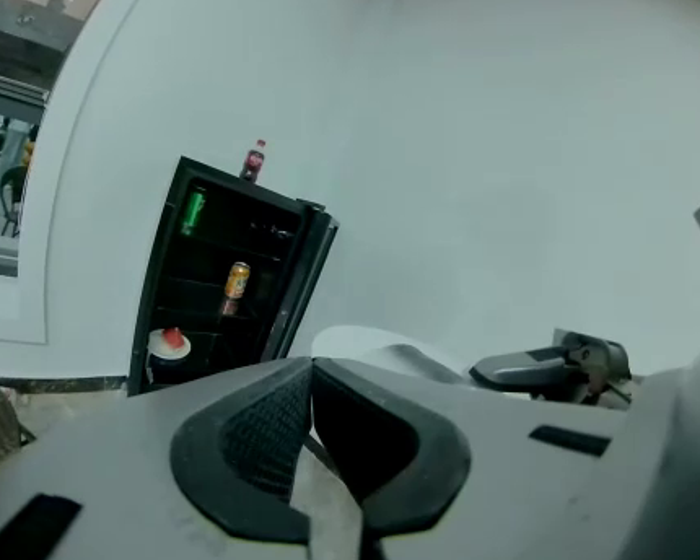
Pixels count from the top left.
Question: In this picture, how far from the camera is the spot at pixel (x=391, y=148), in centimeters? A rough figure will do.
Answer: 91cm.

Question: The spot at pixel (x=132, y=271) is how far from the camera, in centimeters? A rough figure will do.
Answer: 64cm.

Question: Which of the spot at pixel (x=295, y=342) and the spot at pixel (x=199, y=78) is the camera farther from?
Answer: The spot at pixel (x=295, y=342).

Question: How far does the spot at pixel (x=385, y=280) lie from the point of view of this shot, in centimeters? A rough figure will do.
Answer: 93cm.

